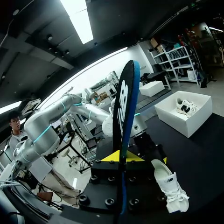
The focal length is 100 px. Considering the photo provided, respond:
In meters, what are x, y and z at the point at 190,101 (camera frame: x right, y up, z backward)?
(0.599, 0.084, -0.574)

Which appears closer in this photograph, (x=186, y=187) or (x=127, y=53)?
(x=186, y=187)

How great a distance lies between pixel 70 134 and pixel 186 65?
4326 mm

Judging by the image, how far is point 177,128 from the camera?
52.0 cm

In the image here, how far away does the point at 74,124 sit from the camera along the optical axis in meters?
2.090

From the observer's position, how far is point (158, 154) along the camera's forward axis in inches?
13.99

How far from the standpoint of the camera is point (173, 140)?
1.677ft

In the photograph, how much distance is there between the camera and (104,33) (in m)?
3.266

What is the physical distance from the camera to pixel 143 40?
3.898 meters

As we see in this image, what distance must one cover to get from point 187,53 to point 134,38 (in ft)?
9.949

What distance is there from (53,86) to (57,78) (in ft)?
1.523

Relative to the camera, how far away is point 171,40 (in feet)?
6.973

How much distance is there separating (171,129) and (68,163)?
9.917 feet

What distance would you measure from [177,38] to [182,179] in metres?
3.561

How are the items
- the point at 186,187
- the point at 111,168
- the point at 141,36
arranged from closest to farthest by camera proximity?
the point at 111,168 → the point at 186,187 → the point at 141,36

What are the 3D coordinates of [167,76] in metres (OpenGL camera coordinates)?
(2.767, 1.851, -4.150)

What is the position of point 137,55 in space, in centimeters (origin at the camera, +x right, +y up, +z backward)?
(120.9, 289.9, -426.5)

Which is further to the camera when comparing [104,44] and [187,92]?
[104,44]

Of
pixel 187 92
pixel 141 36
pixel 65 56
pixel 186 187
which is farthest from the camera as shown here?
pixel 141 36

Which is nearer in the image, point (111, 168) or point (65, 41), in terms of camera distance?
point (111, 168)

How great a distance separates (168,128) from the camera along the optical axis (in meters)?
0.628

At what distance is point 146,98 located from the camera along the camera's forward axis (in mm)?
1465

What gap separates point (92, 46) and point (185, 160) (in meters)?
5.100
